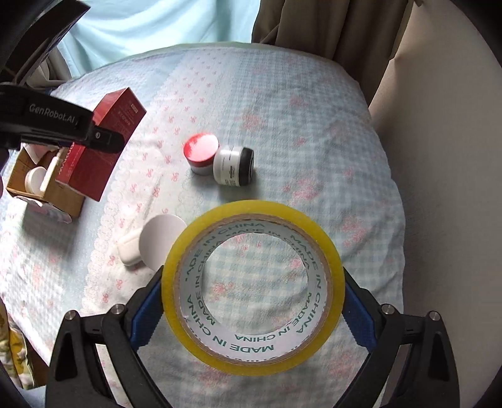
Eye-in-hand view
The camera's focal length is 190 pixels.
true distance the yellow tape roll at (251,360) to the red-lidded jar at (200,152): 250 millimetres
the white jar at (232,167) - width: 53 millimetres
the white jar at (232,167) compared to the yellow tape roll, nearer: the yellow tape roll
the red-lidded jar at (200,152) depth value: 256 millimetres
